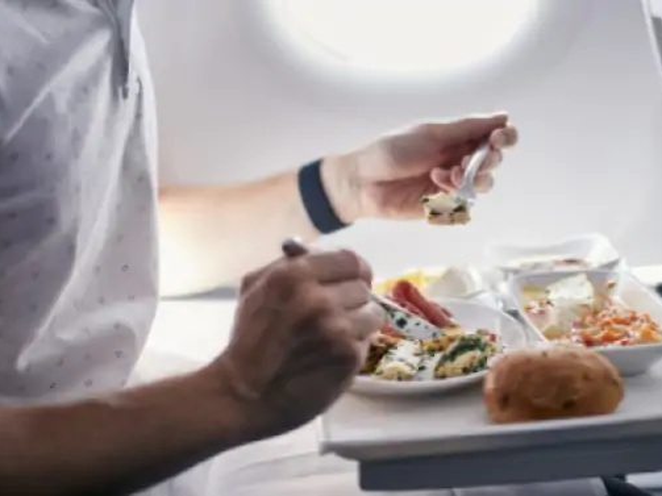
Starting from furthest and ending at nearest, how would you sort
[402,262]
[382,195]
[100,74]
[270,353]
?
1. [402,262]
2. [382,195]
3. [100,74]
4. [270,353]

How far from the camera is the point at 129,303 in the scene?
1153 mm

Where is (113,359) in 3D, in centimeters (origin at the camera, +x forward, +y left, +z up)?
(112, 20, -10)

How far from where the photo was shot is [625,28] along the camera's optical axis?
5.39 ft

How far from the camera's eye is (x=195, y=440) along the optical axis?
877 mm

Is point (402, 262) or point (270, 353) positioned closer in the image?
point (270, 353)

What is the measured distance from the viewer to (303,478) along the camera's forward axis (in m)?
1.13

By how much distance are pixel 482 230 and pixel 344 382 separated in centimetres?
85

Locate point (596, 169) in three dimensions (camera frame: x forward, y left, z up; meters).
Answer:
(1.71, -0.37, 0.11)

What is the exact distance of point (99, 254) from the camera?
1.12 meters

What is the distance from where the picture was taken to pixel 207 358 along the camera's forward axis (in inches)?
55.5

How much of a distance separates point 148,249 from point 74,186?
196mm

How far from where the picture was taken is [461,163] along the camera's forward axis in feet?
4.61

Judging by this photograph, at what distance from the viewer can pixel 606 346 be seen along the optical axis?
1.05 meters

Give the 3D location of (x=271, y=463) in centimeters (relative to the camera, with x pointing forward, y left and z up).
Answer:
(115, 6, -20)

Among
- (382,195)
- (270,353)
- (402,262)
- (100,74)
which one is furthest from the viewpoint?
(402,262)

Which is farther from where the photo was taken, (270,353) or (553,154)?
(553,154)

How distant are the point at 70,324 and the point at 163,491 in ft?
0.55

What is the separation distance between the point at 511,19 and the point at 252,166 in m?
0.40

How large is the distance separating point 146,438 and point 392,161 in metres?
0.63

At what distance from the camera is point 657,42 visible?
4.22 feet

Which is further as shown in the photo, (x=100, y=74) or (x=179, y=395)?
(x=100, y=74)

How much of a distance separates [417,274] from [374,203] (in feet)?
0.34
